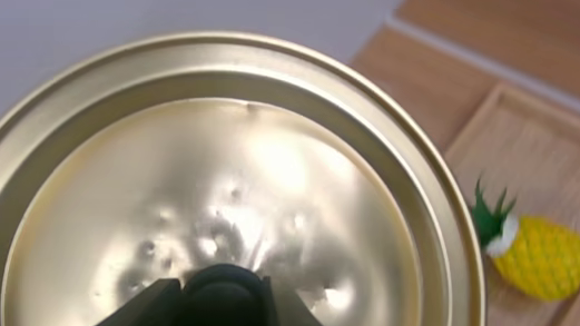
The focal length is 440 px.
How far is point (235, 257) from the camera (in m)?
0.148
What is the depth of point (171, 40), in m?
0.150
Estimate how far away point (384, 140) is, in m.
0.152
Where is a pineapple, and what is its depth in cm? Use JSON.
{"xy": [540, 257], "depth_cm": 31.9}
